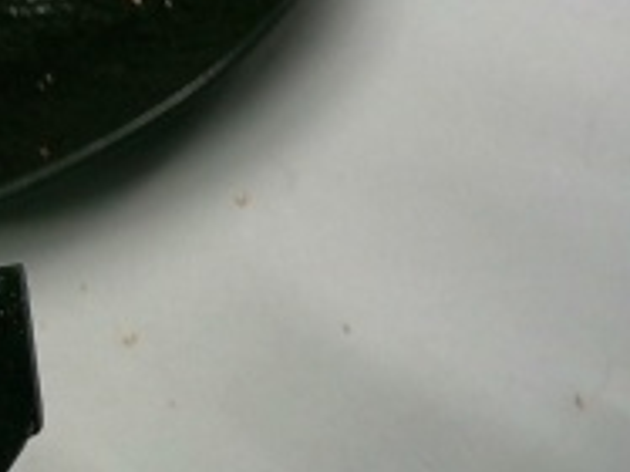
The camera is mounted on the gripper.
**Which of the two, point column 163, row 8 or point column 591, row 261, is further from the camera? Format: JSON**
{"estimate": "point column 163, row 8"}

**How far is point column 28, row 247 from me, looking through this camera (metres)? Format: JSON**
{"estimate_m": 0.170}

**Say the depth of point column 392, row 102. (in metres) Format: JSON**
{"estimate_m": 0.174}

